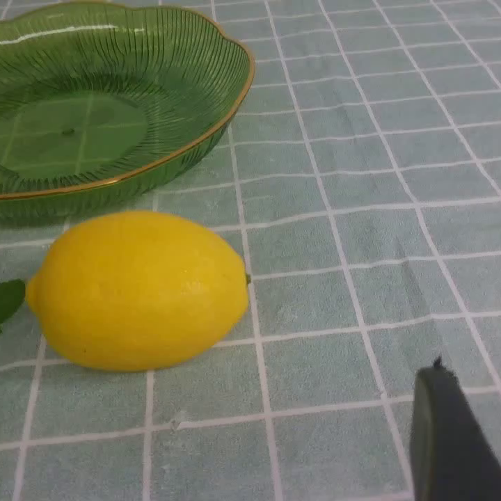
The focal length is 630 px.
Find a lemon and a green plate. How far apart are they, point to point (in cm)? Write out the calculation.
Lemon: at (138, 287), depth ≈ 23.4 cm
Green plate: at (57, 106), depth ≈ 44.4 cm
Difference in the image plane ≈ 15.3 cm
Depth difference = 44.4 - 23.4 = 21.0 cm
Straight-line distance = sqrt(difference in the image plane^2 + depth difference^2) = sqrt(15.3^2 + 21.0^2) = 26.0 cm
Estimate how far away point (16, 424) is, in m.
0.254
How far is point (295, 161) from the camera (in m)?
0.382
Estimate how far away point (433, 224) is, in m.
0.333
